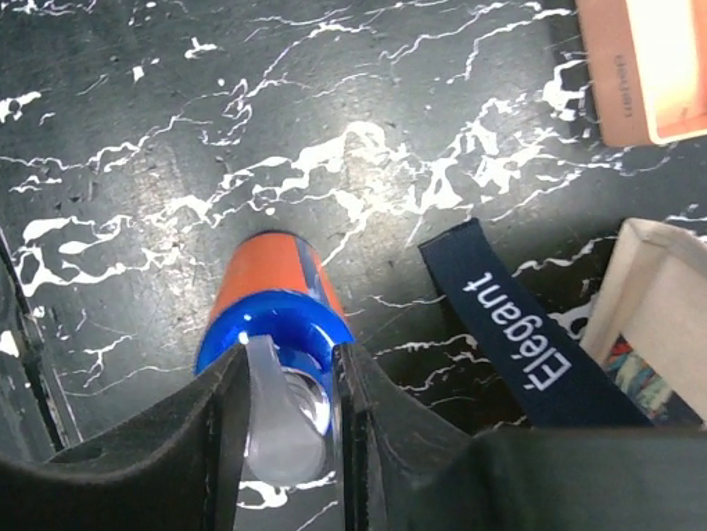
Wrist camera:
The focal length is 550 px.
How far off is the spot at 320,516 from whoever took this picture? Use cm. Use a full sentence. In this image, the depth of the spot at 320,516 is roughly 33.9 centimetres.
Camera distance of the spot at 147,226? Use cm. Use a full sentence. Measured from the camera, the spot at 147,226 is 29.5 centimetres away.
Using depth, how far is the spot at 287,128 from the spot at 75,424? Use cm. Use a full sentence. The real-world distance between the spot at 287,128 and the spot at 75,424 is approximately 21.3 centimetres.
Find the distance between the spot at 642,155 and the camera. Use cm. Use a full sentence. The spot at 642,155 sits 32.3 centimetres from the camera.
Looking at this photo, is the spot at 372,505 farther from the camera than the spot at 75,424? Nope
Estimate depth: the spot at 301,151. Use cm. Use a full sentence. The depth of the spot at 301,151 is 29.9 centimetres.
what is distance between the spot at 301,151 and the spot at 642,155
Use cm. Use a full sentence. The Euclidean distance from the spot at 301,151 to the spot at 642,155 measures 19.6 centimetres.
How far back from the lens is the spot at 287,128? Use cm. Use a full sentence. The depth at the spot at 287,128 is 29.6 centimetres.
